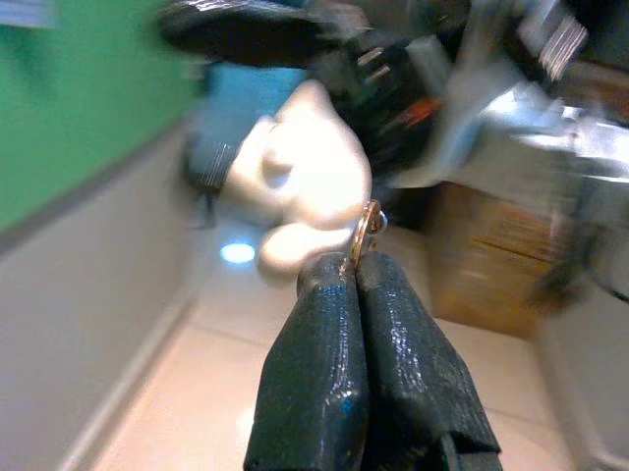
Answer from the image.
Prompt: hey which is further back, the spot at (133, 337) or the spot at (451, 151)
Answer in JSON.
Response: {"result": "spot at (133, 337)"}

Prompt: Give the range difference of the spot at (30, 55) relative to the spot at (375, 258). In centimeters, please. Answer in JSON.
Response: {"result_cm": 28.0}

Prompt: Taking 3 cm as the threshold, is the spot at (344, 328) beyond it from the camera? Answer in JSON.
Response: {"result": true}

Prompt: depth of the spot at (153, 352)
In centimeters, please. Answer in JSON.
Response: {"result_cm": 90.4}

Prompt: Can you measure the spot at (153, 352) to the spot at (133, 337)? In centimeters, please. Answer in JSON.
Response: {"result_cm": 8.9}

Prompt: If I drew a straight line from the spot at (30, 55) to the spot at (375, 258), how long would it be? In centimeters, please. Answer in JSON.
Response: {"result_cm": 43.0}

Prompt: Is the spot at (266, 36) less than 6 cm out from the lens? Answer in JSON.
Response: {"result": false}

